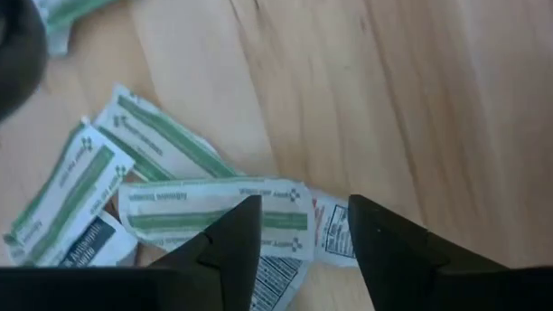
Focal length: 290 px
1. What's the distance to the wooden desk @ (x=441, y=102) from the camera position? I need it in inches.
4.6
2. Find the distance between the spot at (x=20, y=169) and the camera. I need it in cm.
14.5
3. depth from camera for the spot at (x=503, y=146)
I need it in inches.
4.5
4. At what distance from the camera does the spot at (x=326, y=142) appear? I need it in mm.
126
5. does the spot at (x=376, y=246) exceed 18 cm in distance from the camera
no
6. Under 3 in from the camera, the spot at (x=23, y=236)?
no
